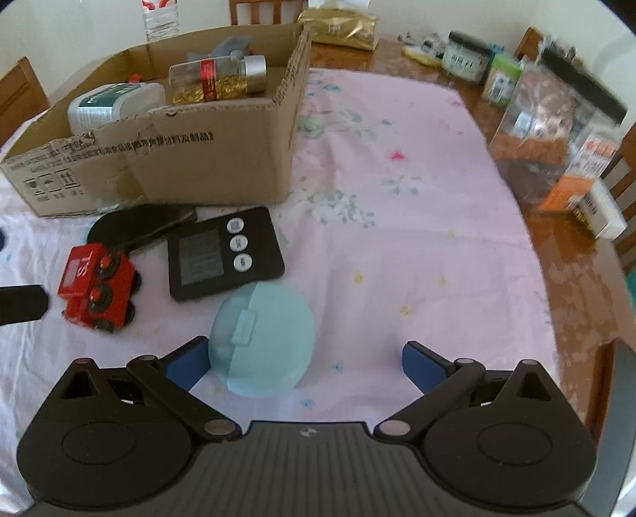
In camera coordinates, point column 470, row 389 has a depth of 71 mm.
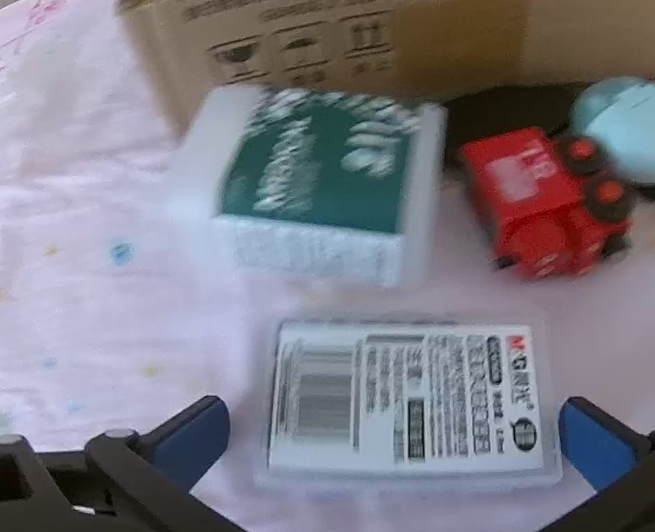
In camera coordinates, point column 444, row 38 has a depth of 184 mm.
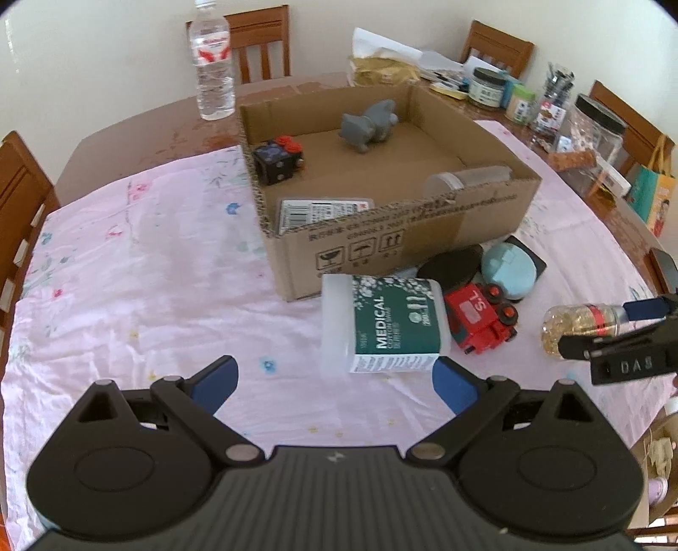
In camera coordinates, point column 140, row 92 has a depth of 890 mm.
